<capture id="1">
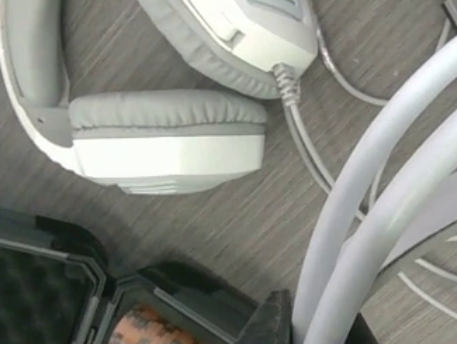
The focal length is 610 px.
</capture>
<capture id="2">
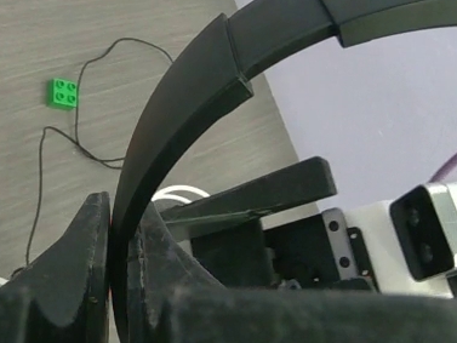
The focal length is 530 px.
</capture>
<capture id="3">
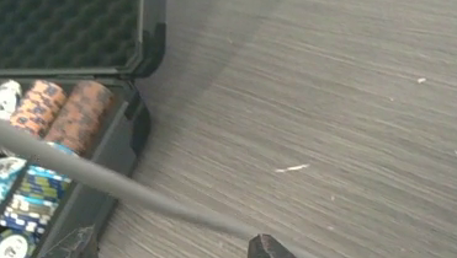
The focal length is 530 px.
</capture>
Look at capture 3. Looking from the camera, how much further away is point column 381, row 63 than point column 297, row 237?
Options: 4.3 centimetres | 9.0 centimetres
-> 9.0 centimetres
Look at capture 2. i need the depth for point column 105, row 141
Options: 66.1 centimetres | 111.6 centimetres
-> 66.1 centimetres
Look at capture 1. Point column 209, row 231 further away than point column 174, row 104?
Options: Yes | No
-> Yes
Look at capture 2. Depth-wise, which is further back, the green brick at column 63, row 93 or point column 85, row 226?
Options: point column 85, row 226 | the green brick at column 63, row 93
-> the green brick at column 63, row 93
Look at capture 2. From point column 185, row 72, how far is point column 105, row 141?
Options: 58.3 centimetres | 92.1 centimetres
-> 58.3 centimetres
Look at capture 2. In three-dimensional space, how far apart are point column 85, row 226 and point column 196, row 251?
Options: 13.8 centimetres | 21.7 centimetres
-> 21.7 centimetres
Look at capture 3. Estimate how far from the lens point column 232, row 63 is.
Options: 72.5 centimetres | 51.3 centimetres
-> 51.3 centimetres
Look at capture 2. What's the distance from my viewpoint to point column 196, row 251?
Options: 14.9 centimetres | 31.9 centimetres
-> 31.9 centimetres
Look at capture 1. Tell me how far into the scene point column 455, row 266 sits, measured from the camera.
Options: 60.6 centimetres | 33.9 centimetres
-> 33.9 centimetres
